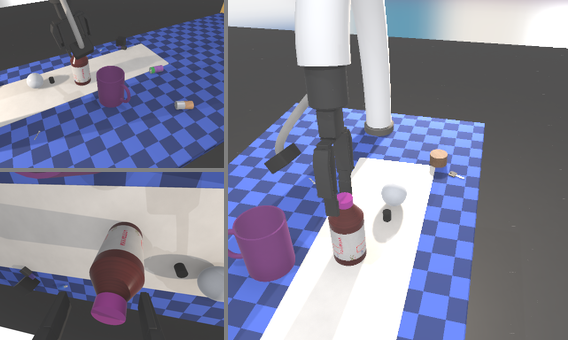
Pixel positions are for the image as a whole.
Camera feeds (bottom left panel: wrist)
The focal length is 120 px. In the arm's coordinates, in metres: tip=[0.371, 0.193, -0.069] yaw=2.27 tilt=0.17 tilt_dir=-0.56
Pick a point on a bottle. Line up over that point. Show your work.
Bottle: pixel (117, 272)
Going straight down, the gripper lands at: (104, 297)
Offset right in the picture ≈ 0.010 m
Offset up in the picture ≈ 0.016 m
Picture right, in the arm's axes = (cos(yaw), sin(yaw)) = (cos(2.27), sin(2.27)) = (-0.644, 0.765)
Picture up, in the arm's axes = (-sin(yaw), cos(yaw)) = (-0.765, -0.644)
Move = offset right × picture right + offset up × picture up = 0.010 × (-0.644, 0.765) + 0.016 × (-0.765, -0.644) = (-0.019, -0.003) m
New position = tip + move = (0.371, 0.193) + (-0.019, -0.003) = (0.352, 0.190) m
Distance to move = √((-0.019)² + (-0.003)²) = 0.019 m
Lined up before moving (within 0.02 m)? 0.019 < 0.02, so yes
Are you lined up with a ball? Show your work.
Ball: pixel (212, 283)
Going straight down, the gripper lands at: (104, 297)
Offset right in the picture ≈ 0.145 m
Offset up in the picture ≈ -0.047 m, ignoring height (the point only appears above the landing spot because of the viewpoint)
Picture right, in the arm's axes = (cos(yaw), sin(yaw)) = (cos(2.27), sin(2.27)) = (-0.644, 0.765)
Picture up, in the arm's axes = (-sin(yaw), cos(yaw)) = (-0.765, -0.644)
Move = offset right × picture right + offset up × picture up = 0.145 × (-0.644, 0.765) + (-0.047) × (-0.765, -0.644) = (-0.057, 0.141) m
New position = tip + move = (0.371, 0.193) + (-0.057, 0.141) = (0.314, 0.334) m
Distance to move = √((-0.057)² + 0.141²) = 0.152 m
Lined up (within 0.02 m)? 0.152 ≥ 0.02, so no
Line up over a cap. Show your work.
Cap: pixel (180, 270)
Going straight down, the gripper lands at: (104, 297)
Offset right in the picture ≈ 0.107 m
Offset up in the picture ≈ -0.048 m, ignoring height (the point only appears above the landing spot because of the viewpoint)
Picture right, in the arm's axes = (cos(yaw), sin(yaw)) = (cos(2.27), sin(2.27)) = (-0.644, 0.765)
Picture up, in the arm's axes = (-sin(yaw), cos(yaw)) = (-0.765, -0.644)
Move = offset right × picture right + offset up × picture up = 0.107 × (-0.644, 0.765) + (-0.048) × (-0.765, -0.644) = (-0.032, 0.113) m
New position = tip + move = (0.371, 0.193) + (-0.032, 0.113) = (0.339, 0.306) m
Distance to move = √((-0.032)² + 0.113²) = 0.117 m
Lined up before moving (within 0.02 m)? 0.117 ≥ 0.02, so no
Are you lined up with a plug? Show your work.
Plug: pixel (62, 287)
Going straight down, the gripper lands at: (104, 297)
Offset right in the picture ≈ -0.157 m
Offset up in the picture ≈ -0.165 m, ignoring height (the point only appears above the landing spot because of the viewpoint)
Picture right, in the arm's axes = (cos(yaw), sin(yaw)) = (cos(2.27), sin(2.27)) = (-0.644, 0.765)
Picture up, in the arm's axes = (-sin(yaw), cos(yaw)) = (-0.765, -0.644)
Move = offset right × picture right + offset up × picture up = -0.157 × (-0.644, 0.765) + (-0.165) × (-0.765, -0.644) = (0.227, -0.014) m
New position = tip + move = (0.371, 0.193) + (0.227, -0.014) = (0.598, 0.179) m
Distance to move = √(0.227² + (-0.014)²) = 0.227 m
Lined up (within 0.02 m)? 0.227 ≥ 0.02, so no
